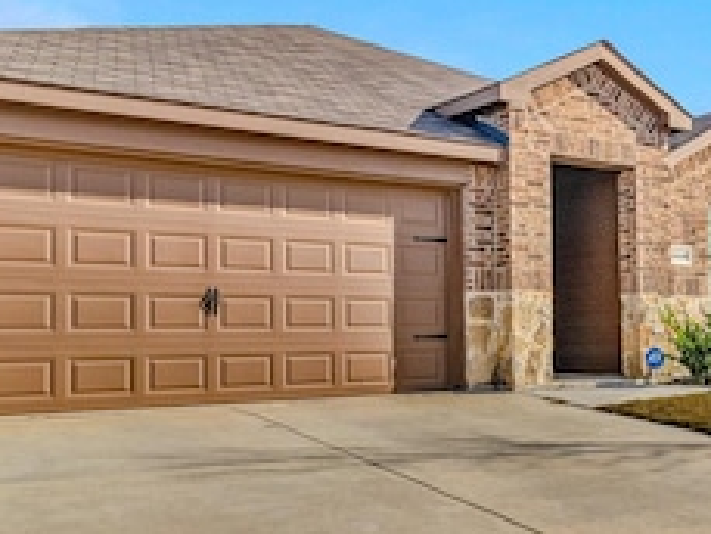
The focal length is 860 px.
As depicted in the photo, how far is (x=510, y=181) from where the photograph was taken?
410 inches

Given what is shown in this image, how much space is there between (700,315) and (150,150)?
709 centimetres

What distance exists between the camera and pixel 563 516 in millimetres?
4723

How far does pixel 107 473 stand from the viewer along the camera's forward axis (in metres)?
6.25

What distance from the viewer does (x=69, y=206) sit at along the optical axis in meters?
9.21

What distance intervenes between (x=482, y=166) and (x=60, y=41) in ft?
15.8

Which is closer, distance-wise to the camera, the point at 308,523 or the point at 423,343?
the point at 308,523

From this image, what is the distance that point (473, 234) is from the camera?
10421 millimetres

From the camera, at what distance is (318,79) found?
38.2ft

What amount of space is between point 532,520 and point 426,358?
221 inches

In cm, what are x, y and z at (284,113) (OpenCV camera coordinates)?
(-60, -158, 965)

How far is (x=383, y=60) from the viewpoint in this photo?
45.5 ft

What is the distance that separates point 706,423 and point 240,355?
4.87m

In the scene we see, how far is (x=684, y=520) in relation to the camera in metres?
4.53

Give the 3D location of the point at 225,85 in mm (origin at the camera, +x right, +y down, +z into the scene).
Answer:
(-1257, -1964, 10358)

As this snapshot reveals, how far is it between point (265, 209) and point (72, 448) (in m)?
3.51

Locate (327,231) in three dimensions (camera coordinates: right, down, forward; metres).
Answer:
(-0.19, -0.37, 10.00)

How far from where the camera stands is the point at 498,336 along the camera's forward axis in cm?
1030

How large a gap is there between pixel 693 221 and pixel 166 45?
7.26m

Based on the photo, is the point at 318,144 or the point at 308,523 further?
the point at 318,144

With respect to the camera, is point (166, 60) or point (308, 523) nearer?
point (308, 523)
